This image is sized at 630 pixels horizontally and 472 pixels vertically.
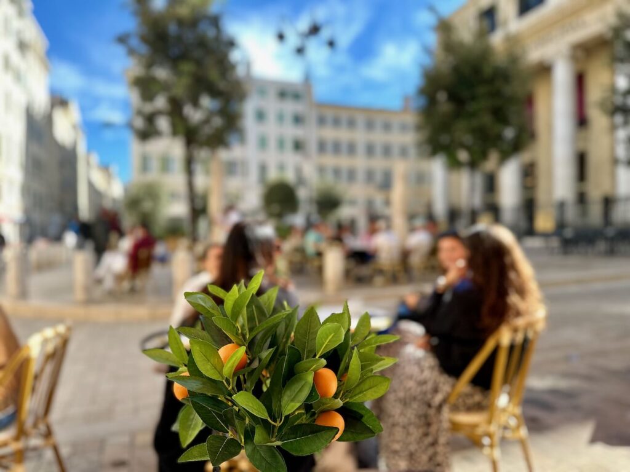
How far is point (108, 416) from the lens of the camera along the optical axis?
12.3ft

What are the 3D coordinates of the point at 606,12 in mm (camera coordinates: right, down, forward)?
(14023, -10742, 23297)

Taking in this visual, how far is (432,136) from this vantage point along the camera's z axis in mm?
16422

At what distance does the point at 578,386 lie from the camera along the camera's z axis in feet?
13.5

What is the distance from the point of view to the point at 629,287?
10.6 metres

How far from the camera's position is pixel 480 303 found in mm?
2588

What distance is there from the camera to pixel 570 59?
86.9 ft

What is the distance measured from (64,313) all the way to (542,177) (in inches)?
1152

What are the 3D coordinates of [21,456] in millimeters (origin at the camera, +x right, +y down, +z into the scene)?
(-1311, 987, 2164)

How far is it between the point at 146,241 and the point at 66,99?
65197 mm

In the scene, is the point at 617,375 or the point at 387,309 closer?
the point at 617,375

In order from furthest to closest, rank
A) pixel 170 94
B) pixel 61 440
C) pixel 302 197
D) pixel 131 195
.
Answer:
pixel 302 197
pixel 131 195
pixel 170 94
pixel 61 440

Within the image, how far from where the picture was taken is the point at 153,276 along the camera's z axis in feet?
47.6

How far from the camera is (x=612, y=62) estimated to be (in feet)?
51.2

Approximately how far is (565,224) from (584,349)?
64.4 feet

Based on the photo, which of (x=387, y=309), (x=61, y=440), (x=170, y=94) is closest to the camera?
(x=61, y=440)

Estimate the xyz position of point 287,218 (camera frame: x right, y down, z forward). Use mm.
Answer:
(-2440, -1562, 43219)

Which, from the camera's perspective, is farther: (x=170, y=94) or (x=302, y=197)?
(x=302, y=197)

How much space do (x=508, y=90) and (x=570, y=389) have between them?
13380mm

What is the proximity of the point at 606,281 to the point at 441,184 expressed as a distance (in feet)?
81.1

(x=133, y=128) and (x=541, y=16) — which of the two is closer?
(x=133, y=128)

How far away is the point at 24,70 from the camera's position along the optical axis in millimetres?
41406

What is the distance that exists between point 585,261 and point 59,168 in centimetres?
5999
